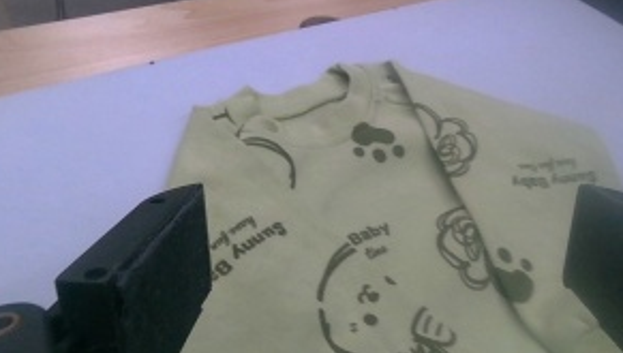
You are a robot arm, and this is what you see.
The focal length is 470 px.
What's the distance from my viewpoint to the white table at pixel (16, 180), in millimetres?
217mm.
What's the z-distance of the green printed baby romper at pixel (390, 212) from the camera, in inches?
Somewhere near 8.8in.
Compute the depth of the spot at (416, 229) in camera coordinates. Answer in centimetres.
Somewhere near 21.6cm.
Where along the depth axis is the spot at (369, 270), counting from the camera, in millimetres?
The camera is 196mm from the spot at (369, 270).
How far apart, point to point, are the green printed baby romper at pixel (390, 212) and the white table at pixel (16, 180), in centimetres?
Straight line: 17.2cm.
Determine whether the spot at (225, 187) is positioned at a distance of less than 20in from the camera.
yes
